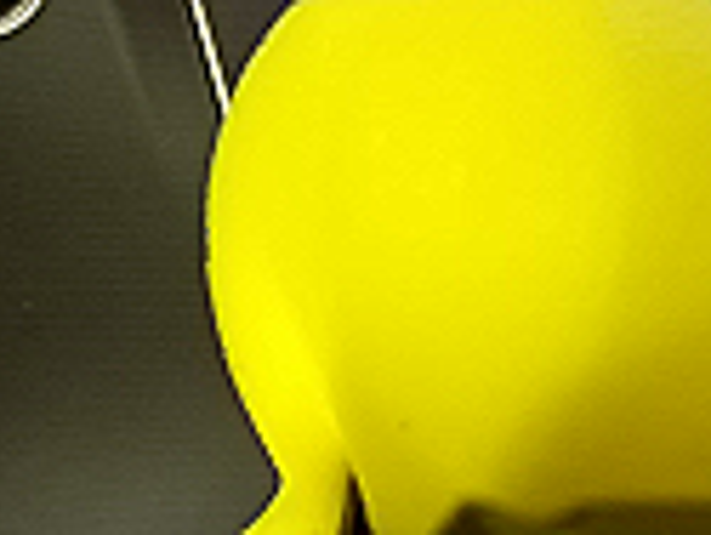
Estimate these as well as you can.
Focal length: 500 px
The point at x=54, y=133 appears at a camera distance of 135 millimeters.
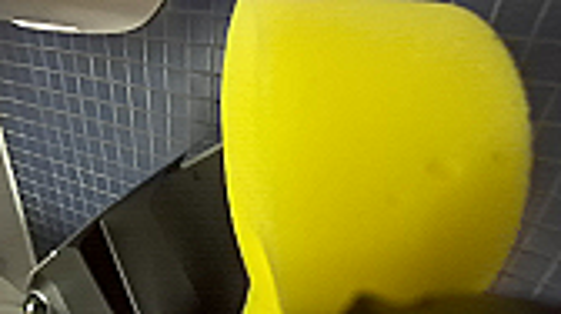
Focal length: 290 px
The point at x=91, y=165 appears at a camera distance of 782 millimeters.
